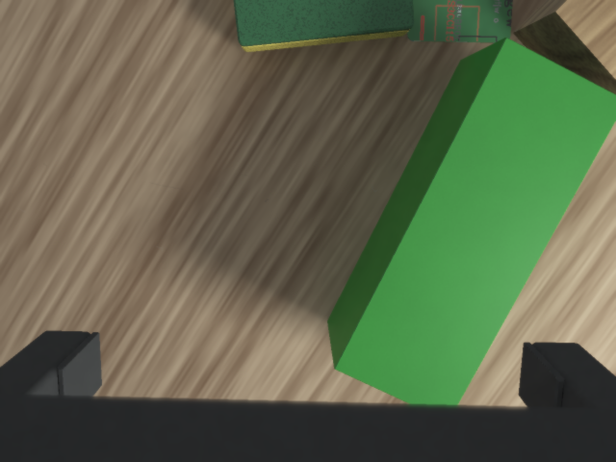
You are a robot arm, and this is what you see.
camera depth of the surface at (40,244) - 32.5 cm
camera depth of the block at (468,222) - 25.4 cm
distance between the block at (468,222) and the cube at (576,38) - 9.7 cm
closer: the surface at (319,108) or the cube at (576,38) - the cube at (576,38)
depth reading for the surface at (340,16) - 28.5 cm
